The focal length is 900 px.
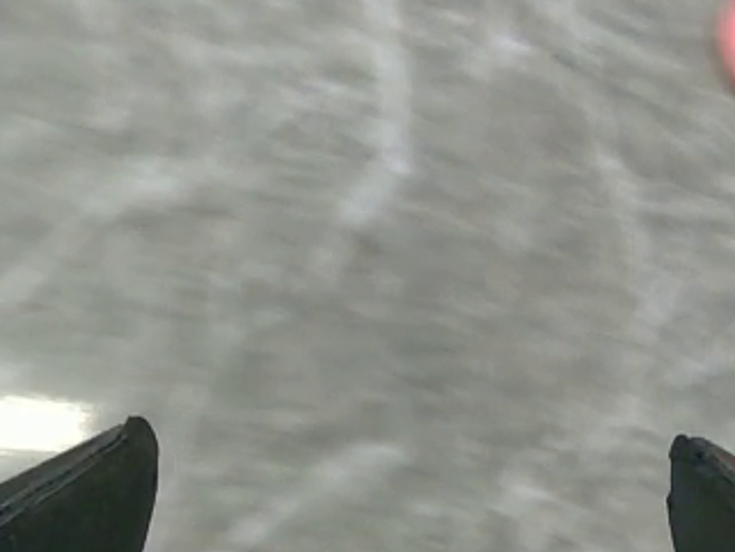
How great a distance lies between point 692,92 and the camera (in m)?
0.473

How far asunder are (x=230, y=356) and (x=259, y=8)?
0.518 ft

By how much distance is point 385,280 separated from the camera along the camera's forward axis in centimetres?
39.9

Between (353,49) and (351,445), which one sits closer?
(351,445)

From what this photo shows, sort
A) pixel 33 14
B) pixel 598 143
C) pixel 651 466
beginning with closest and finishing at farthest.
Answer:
pixel 33 14 → pixel 651 466 → pixel 598 143

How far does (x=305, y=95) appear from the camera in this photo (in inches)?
16.16

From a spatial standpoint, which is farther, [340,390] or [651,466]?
[651,466]

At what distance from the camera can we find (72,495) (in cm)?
11.9

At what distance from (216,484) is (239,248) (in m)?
0.098

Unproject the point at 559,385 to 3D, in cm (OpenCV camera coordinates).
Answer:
(9.0, 5.1, 40.9)

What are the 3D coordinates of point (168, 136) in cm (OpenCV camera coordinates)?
(-8.2, -5.8, 38.8)

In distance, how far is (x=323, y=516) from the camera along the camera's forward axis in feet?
1.200

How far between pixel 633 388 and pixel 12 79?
11.90 inches

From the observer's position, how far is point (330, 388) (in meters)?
0.380

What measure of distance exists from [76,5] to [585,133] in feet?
0.784

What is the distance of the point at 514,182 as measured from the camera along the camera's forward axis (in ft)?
1.408

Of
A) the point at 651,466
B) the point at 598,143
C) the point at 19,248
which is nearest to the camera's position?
the point at 19,248

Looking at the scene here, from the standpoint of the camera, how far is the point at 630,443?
0.412 m

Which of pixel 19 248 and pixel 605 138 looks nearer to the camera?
pixel 19 248

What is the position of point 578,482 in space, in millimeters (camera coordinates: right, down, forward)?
(97, 95, 400)

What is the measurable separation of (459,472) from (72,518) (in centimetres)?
28.4

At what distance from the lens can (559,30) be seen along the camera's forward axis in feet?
1.504

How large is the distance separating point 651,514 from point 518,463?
72mm
